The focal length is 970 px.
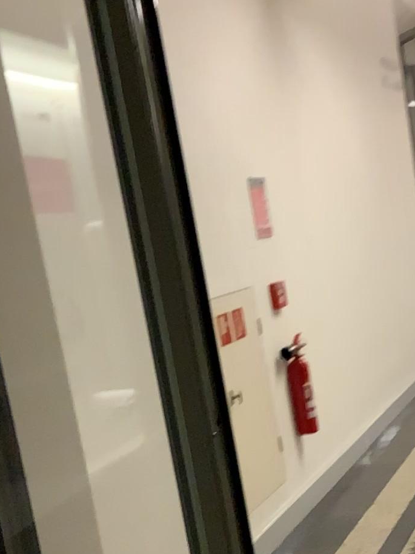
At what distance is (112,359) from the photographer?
1683mm

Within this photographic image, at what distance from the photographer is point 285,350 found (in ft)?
16.0

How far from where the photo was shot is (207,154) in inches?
176

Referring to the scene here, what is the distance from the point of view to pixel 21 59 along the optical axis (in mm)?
1654

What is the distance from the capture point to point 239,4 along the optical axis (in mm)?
5066

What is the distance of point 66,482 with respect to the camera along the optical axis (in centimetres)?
167

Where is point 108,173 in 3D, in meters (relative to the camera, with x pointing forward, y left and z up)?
(1.68, 0.17, 0.17)

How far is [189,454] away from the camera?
1.70 metres

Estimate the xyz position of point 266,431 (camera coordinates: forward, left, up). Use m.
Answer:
(4.65, -0.29, -0.75)

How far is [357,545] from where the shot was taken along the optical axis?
419cm

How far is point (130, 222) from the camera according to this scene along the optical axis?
1679 millimetres

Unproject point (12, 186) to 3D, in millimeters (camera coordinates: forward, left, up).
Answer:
(1624, 315, 144)
